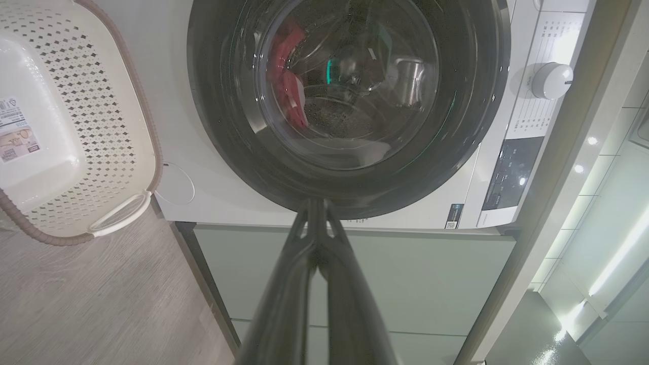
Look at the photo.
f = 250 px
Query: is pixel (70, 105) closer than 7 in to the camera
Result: no
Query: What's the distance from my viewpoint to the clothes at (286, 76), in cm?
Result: approximately 52.9 cm
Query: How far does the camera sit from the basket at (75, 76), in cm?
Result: approximately 39.6 cm
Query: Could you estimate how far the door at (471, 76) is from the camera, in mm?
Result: approximately 386 mm
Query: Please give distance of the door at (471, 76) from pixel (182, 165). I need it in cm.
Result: approximately 58.9 cm
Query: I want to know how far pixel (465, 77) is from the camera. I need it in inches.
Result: approximately 15.4 in
